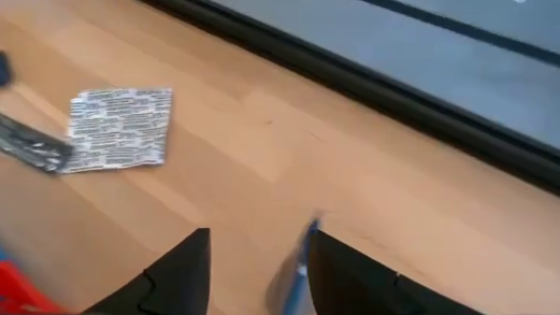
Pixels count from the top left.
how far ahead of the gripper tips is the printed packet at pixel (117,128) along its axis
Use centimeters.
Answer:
around 20cm
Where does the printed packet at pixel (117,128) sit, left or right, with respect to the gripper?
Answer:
left
